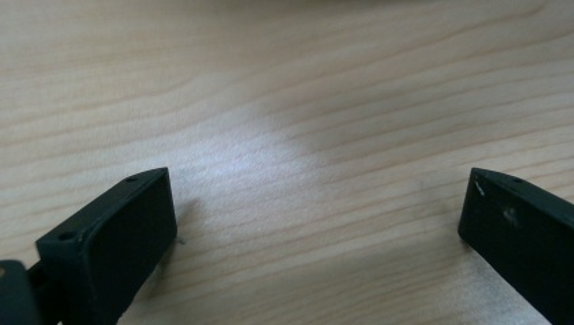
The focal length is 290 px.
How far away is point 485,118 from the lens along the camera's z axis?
0.111 meters

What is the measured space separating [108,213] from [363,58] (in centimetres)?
10.6

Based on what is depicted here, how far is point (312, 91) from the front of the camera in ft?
0.378

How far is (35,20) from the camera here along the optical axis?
0.130 metres

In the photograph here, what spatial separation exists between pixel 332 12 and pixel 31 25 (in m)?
0.133

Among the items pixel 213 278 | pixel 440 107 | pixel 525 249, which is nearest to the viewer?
pixel 525 249

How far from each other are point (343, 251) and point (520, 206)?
0.157ft

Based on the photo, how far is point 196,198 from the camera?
99mm

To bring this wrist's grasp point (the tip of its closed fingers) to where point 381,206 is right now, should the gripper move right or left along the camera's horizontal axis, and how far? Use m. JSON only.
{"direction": "right", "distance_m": 0.022}

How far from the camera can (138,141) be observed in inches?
4.23

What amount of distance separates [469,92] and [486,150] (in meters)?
0.025

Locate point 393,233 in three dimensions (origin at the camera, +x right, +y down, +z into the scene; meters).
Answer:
(0.034, 0.023, 0.095)

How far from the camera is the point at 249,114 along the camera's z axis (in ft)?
0.366

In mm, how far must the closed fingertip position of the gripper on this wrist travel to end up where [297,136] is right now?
19

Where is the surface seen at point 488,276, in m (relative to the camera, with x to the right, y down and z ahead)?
(0.062, 0.035, 0.090)

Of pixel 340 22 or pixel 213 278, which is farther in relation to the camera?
pixel 340 22

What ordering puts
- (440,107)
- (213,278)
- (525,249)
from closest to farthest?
1. (525,249)
2. (213,278)
3. (440,107)

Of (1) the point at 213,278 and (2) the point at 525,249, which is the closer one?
(2) the point at 525,249

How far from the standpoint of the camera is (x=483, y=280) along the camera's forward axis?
0.293 feet

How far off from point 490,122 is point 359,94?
50 mm

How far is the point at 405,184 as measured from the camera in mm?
101

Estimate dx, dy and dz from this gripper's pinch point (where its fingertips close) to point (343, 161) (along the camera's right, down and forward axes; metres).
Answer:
(0.010, -0.008, -0.009)

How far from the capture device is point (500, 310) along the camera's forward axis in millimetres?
86

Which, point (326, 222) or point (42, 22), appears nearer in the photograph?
point (326, 222)

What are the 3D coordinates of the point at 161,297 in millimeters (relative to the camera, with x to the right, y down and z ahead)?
(-38, 40, 88)

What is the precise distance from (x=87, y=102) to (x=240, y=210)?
0.076 m

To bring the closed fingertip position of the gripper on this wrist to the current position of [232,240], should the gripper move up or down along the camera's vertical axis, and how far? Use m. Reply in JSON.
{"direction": "down", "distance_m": 0.017}
